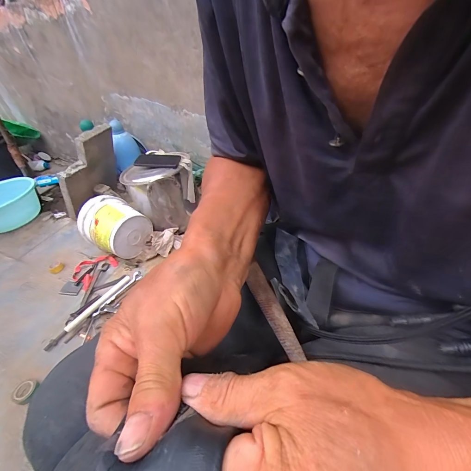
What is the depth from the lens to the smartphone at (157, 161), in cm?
99.9
